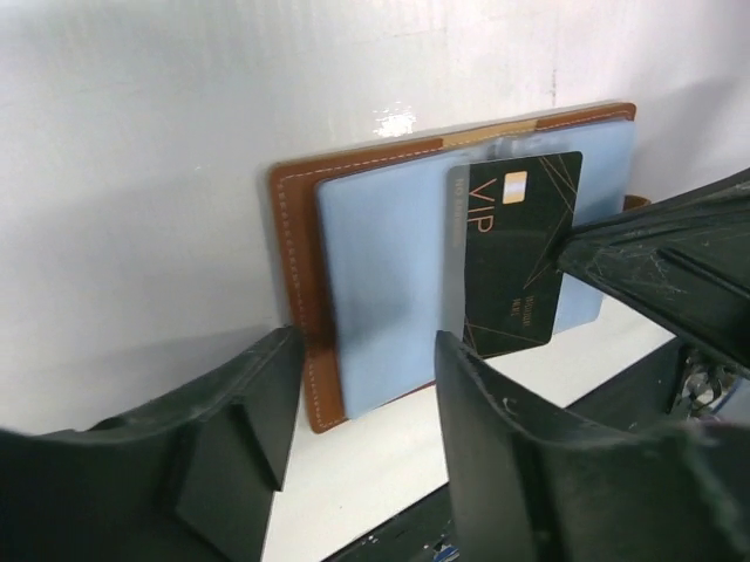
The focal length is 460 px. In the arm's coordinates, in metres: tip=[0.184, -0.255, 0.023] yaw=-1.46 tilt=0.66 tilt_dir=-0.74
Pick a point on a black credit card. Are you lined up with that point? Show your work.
Black credit card: pixel (522, 198)
Spot straight below the gripper: (355, 324)
Gap right in the image ≈ 0.063 m
Gap up in the image ≈ 0.036 m
Image right, in the arm's axes = (cos(yaw), sin(yaw)) = (cos(-1.46), sin(-1.46)) = (0.111, -0.994)
Image up, in the arm's axes = (-sin(yaw), cos(yaw)) = (0.994, 0.111)
Move = gap right × image right + gap up × image up = 0.063 × (0.111, -0.994) + 0.036 × (0.994, 0.111) = (0.043, -0.059) m
Target = tip + move = (0.184, -0.255) + (0.043, -0.059) = (0.227, -0.314) m
Distance to move = √(0.043² + (-0.059)²) = 0.073 m
Lined up (within 0.02 m)? 0.073 ≥ 0.02, so no
